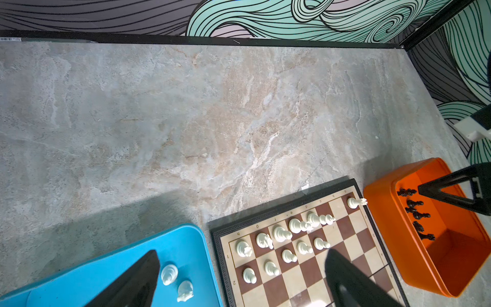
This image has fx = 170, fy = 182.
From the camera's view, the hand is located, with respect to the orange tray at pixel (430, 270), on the left.
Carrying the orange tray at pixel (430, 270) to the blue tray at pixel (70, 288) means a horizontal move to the left in the frame.
